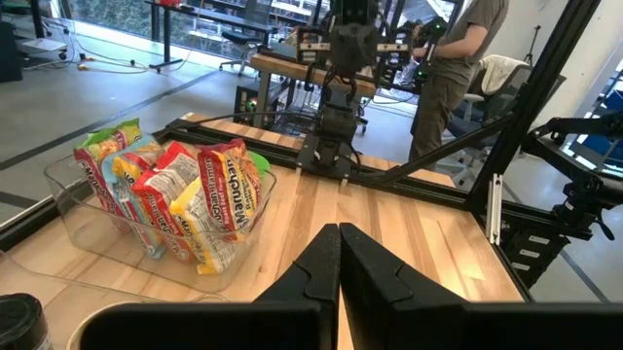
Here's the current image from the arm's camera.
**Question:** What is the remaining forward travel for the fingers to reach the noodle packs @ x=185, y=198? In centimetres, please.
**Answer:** 25.5 centimetres

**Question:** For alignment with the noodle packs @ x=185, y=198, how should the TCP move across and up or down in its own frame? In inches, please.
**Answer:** 6.6 inches left / 3.9 inches down

